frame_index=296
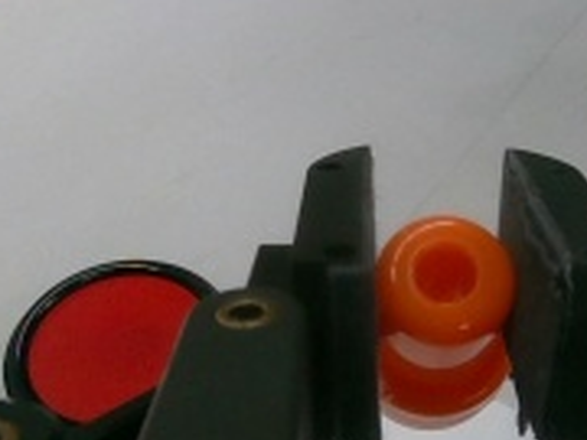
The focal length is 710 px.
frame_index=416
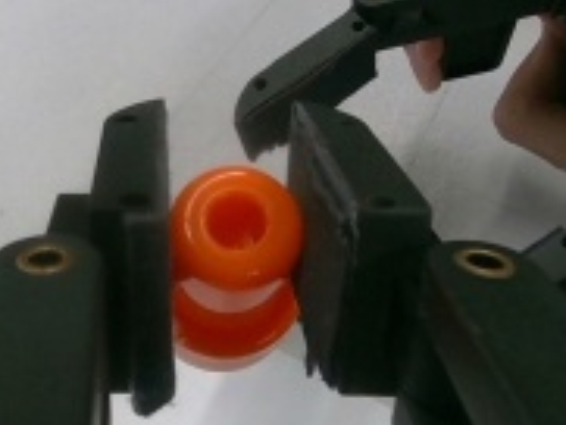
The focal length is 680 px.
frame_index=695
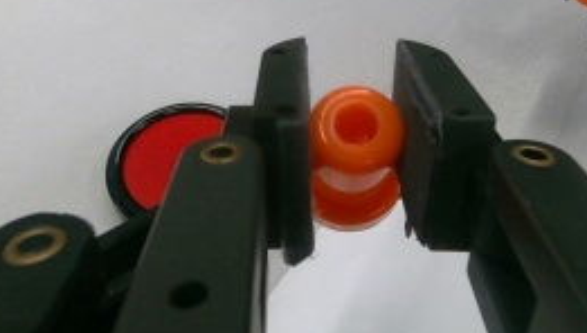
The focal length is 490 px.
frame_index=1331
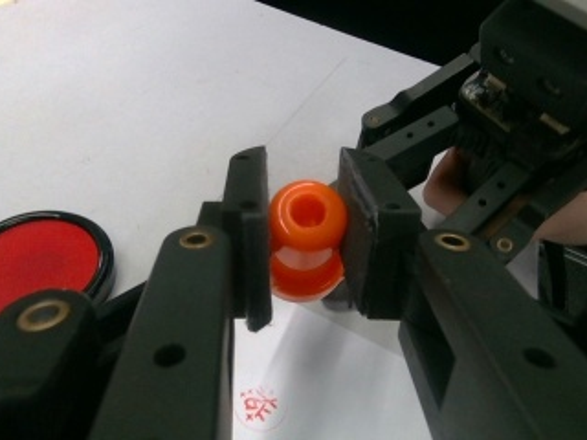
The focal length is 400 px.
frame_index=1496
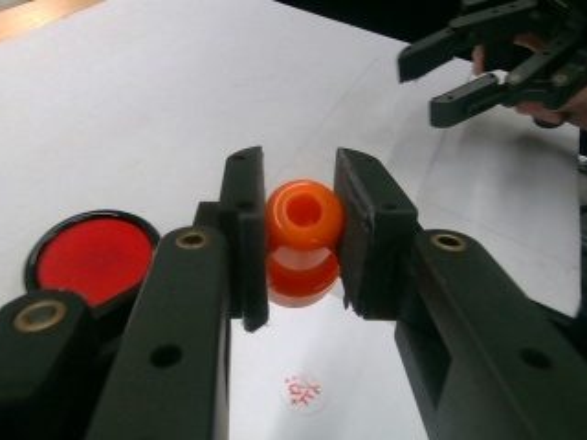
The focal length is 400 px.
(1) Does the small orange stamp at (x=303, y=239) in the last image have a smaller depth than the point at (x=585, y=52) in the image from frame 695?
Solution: Yes
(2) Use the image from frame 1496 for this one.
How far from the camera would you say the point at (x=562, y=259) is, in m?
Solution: 0.264
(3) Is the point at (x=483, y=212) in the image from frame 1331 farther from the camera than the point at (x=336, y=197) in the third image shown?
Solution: Yes
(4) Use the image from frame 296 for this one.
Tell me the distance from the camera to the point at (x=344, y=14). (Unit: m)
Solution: 0.381
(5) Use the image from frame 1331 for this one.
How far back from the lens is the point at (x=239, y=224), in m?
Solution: 0.079
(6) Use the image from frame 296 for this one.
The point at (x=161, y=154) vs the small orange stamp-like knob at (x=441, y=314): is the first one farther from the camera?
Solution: Yes
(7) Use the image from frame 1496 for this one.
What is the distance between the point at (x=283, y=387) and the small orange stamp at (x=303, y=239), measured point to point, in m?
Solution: 0.112
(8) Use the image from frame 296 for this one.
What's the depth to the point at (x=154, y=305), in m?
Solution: 0.235
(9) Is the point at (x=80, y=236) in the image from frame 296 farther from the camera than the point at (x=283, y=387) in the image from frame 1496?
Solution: Yes
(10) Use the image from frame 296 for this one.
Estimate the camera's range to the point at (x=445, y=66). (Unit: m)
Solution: 0.349
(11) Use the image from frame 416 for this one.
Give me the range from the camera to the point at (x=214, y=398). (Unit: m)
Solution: 0.199
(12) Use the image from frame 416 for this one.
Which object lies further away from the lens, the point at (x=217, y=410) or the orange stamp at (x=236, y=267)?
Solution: point at (x=217, y=410)
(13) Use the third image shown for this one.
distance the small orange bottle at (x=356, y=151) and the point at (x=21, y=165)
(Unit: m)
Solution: 0.177
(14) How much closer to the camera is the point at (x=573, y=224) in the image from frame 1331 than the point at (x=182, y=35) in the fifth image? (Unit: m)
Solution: 0.214
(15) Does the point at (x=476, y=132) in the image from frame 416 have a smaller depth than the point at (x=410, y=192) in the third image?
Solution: No
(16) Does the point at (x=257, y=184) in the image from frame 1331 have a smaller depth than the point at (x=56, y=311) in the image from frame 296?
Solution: Yes
